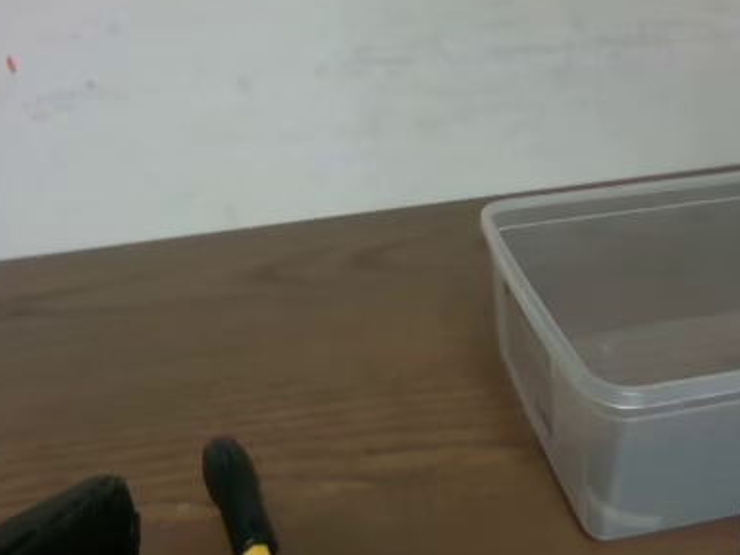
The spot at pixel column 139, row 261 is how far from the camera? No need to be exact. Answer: Approx. 575 millimetres.
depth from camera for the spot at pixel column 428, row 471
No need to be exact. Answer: Approx. 325 millimetres.
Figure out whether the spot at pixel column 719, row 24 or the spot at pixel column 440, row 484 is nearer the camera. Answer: The spot at pixel column 440, row 484.
